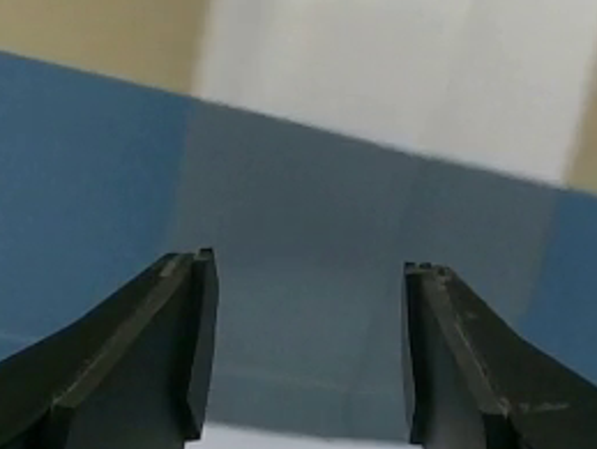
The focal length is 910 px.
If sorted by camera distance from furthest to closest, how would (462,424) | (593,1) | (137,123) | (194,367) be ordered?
(593,1) → (137,123) → (194,367) → (462,424)

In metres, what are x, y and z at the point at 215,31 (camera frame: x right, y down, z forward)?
(-0.026, -0.061, 0.285)

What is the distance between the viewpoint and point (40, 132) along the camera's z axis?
0.281m

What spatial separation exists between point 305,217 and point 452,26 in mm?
82

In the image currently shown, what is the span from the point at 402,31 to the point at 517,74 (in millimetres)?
45

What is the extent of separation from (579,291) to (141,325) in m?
0.262

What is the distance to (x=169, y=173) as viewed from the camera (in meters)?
0.294

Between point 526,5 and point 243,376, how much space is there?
162mm

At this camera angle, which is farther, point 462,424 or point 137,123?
point 137,123

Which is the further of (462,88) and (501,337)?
(462,88)

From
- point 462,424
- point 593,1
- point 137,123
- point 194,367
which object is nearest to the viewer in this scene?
point 462,424

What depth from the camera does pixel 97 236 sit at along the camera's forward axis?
29.5 cm

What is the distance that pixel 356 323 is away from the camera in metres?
0.326

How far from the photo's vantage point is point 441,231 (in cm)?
32.3

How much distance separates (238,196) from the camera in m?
0.301

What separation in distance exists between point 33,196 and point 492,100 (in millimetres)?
156

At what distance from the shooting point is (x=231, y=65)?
28.8cm

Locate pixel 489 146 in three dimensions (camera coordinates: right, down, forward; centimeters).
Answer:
(6.8, -2.8, 31.7)

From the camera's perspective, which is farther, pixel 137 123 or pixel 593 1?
pixel 593 1

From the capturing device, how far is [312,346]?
0.325 metres

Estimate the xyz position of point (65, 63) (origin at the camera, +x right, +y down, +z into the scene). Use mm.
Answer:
(-71, -49, 277)

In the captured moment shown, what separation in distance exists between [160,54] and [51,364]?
196 mm

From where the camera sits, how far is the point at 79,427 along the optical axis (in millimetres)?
89
